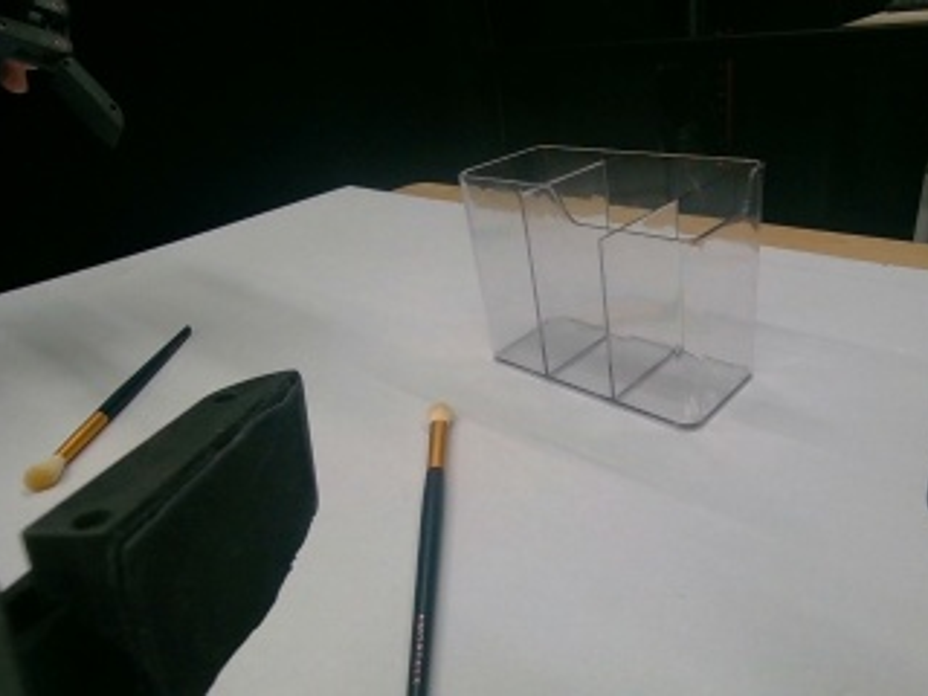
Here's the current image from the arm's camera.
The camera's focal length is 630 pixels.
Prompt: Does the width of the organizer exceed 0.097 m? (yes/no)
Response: Yes.

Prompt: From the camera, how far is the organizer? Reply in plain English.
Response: Depth: 0.250 m.

